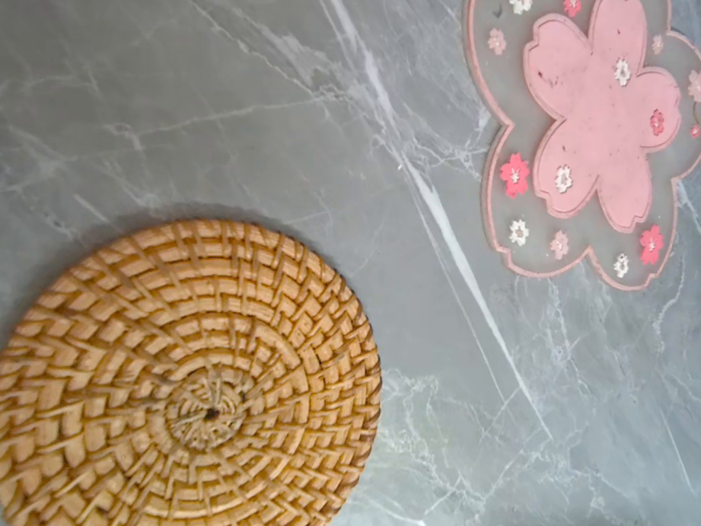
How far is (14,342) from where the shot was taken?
0.14 metres

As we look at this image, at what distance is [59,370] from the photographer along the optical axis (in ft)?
0.48

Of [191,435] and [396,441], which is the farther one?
[396,441]

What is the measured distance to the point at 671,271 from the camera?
241mm

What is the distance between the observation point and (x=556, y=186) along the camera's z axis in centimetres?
20.8

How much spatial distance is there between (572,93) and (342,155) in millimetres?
108

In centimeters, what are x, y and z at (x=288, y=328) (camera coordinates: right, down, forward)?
(-1.8, 2.0, 16.8)

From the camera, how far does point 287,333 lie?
0.17 m

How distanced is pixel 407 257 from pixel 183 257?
0.242ft

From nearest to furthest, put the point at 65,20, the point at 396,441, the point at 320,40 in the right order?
the point at 65,20 < the point at 320,40 < the point at 396,441

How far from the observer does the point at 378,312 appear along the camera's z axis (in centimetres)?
18.4

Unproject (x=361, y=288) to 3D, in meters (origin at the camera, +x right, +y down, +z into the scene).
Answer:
(0.005, 0.008, 0.181)

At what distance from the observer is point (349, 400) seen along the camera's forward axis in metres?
0.17

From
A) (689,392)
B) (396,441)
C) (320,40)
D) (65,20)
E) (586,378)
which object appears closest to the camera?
(65,20)

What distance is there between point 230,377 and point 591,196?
16.4 cm

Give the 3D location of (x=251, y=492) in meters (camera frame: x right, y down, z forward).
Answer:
(-0.030, 0.067, 0.166)

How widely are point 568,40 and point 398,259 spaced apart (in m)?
0.11

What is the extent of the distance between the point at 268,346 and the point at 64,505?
6.4cm

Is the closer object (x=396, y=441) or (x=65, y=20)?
(x=65, y=20)

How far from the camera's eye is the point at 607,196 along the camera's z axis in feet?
0.72

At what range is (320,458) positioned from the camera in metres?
0.17

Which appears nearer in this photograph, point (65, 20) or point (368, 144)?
point (65, 20)

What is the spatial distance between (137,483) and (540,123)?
7.22 inches
